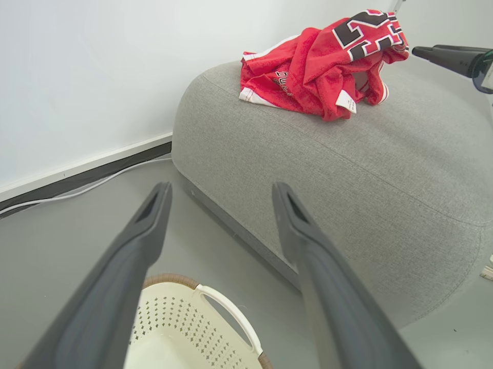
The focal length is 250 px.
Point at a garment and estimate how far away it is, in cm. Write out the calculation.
Position in the image: (314, 75)
Opposite edges: (242, 99), (408, 48)
Size in pixels = sqrt((408 - 242)^2 + (99 - 48)^2) = 174 px
Physical size ≈ 23.3 cm
Distance = focal length * physical size / size in pixels = 250 * 23.3 / 174 = 33.5 cm
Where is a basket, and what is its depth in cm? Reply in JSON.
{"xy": [184, 337], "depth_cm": 36.9}
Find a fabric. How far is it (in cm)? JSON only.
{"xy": [399, 200], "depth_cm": 28.5}
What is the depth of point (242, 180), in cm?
41.0
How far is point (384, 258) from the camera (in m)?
0.294
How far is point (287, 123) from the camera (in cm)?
35.9
